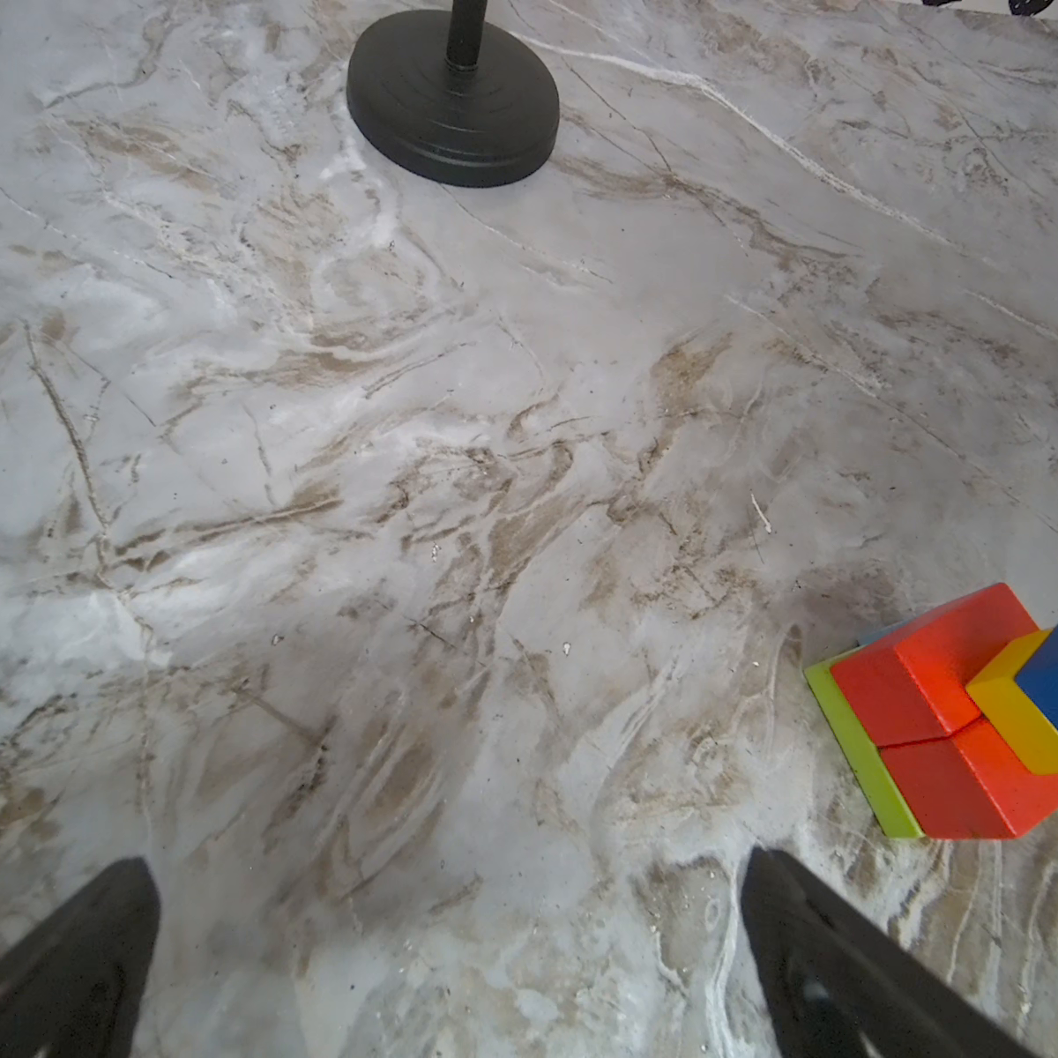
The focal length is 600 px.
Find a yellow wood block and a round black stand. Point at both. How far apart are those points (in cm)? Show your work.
Yellow wood block: at (1025, 729), depth ≈ 17.9 cm
Round black stand: at (450, 90), depth ≈ 30.2 cm
Offset across the image ≈ 32.1 cm
Depth offset = 30.2 - 17.9 = 12.3 cm
Straight-line distance = √(offset across the image² + depth offset²) = √(32.1² + 12.3²) = 34.4 cm
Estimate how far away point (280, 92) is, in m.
0.308
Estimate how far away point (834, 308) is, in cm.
31.9
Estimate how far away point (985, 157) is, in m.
0.405
